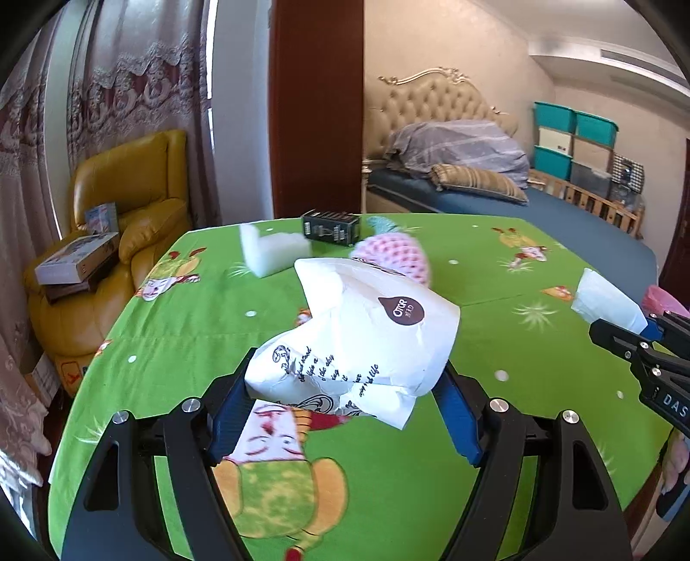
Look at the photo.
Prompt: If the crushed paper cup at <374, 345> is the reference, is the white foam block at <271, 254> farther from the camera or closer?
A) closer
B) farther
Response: B

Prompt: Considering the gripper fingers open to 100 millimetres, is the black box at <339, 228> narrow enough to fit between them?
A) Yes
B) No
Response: A

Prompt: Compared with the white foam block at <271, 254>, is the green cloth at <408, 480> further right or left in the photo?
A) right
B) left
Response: A

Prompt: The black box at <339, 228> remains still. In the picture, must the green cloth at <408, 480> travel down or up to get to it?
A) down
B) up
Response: B

